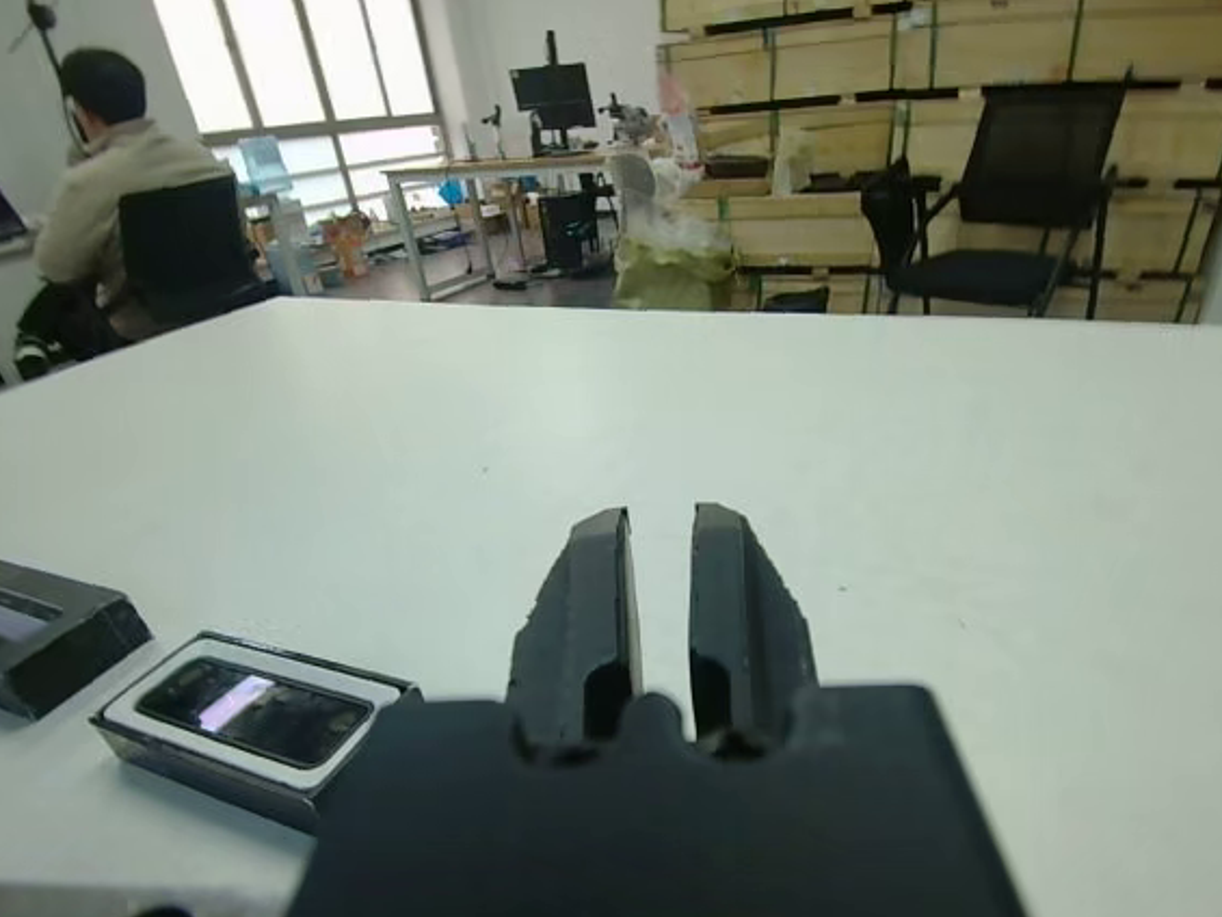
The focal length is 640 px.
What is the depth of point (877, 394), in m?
0.456
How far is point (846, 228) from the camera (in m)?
2.494
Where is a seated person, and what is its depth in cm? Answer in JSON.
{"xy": [115, 178], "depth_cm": 164.9}
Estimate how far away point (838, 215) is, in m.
2.495
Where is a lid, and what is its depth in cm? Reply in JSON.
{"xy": [40, 630], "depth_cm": 25.6}
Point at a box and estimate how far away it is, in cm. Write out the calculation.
Location: (150, 745)
Edges: (218, 796), (276, 649)
Apparent size = sqrt((276 - 218)^2 + (796 - 649)^2) = 158 px
Real size: about 5.3 cm
Depth = focal length * real size / apparent size = 640 * 5.3 / 158 = 21.5 cm
